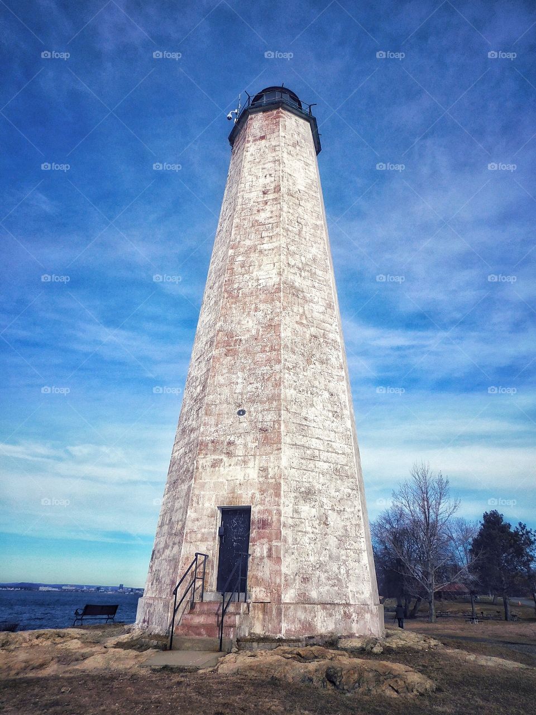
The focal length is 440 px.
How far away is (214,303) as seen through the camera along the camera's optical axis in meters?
14.2

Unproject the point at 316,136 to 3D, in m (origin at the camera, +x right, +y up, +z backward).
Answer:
(2.16, 9.74, -19.50)

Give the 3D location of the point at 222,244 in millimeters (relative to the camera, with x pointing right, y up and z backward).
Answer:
(-1608, 3975, -15617)

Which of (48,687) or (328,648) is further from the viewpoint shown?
(328,648)

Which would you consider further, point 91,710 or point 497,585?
point 497,585

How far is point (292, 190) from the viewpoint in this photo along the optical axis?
15.7m

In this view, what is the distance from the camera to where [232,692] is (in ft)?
20.5

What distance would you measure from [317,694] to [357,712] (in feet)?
2.83

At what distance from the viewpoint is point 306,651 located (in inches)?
334

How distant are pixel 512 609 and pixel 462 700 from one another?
129 feet

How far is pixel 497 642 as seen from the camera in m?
14.6

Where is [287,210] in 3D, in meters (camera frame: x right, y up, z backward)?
(0.68, 5.02, -15.09)

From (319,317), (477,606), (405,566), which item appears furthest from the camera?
(477,606)

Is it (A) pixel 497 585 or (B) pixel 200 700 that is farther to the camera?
(A) pixel 497 585

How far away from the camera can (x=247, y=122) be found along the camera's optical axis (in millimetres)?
18422

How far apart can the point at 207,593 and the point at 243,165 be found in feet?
46.6

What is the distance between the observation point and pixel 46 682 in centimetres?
678

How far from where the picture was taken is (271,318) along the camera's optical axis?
12953 millimetres

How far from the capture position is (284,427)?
11.2 meters

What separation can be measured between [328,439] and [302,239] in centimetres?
681

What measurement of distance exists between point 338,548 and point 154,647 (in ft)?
14.8

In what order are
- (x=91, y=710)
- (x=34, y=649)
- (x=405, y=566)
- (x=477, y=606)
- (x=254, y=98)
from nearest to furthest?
1. (x=91, y=710)
2. (x=34, y=649)
3. (x=254, y=98)
4. (x=405, y=566)
5. (x=477, y=606)

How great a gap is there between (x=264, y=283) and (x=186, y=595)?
28.3 ft
